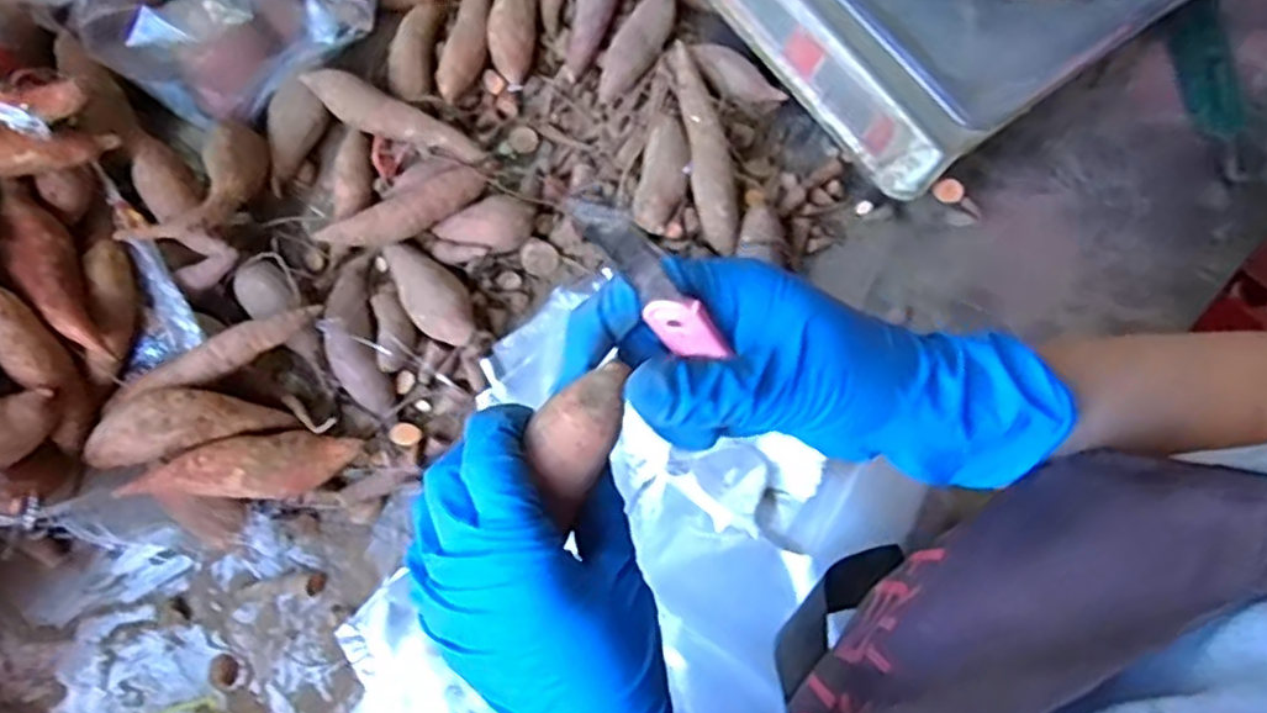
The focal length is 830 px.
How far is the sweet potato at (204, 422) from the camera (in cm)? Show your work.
Edges: (88, 465), (291, 415)
Actual size: about 12.4 cm
Size in pixels = sqrt((291 - 88)^2 + (465 - 415)^2) = 209 px
Distance = focal length * actual size / size in pixels = 830 * 12.4 / 209 = 49.2 cm
